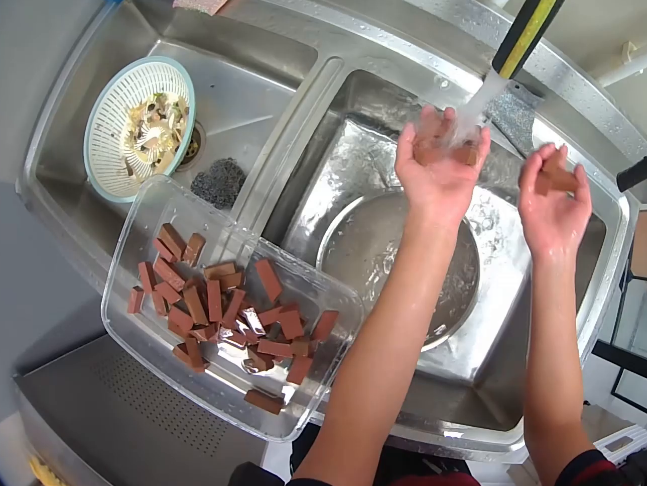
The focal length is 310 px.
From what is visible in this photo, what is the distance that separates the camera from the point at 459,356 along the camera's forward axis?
57.6 centimetres

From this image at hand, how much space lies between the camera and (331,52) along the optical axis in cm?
36.5

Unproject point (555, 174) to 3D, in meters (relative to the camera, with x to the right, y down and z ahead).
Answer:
(0.232, -0.067, 0.241)

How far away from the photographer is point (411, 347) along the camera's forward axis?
26.5cm

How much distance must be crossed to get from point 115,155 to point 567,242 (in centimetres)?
83.4

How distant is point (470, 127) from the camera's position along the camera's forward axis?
246 millimetres

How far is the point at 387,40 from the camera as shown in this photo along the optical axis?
359mm

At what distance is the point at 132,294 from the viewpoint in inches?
14.61

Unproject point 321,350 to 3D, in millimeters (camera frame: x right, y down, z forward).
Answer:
(-7, 132, 368)

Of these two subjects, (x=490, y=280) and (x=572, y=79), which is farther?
(x=490, y=280)

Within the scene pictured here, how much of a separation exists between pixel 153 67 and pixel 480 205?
74.9 centimetres

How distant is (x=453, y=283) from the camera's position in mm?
483

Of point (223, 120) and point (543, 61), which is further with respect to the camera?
point (223, 120)

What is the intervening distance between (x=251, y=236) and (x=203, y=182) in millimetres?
251

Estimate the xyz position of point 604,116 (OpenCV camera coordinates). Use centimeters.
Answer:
(36.8, -16.8, 25.6)

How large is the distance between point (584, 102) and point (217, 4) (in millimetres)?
562

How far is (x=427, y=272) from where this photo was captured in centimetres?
26.9

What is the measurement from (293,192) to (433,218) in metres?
0.36

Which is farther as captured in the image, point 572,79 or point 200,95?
point 200,95

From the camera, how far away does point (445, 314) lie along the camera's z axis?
1.608ft

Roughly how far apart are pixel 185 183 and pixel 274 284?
0.35 m
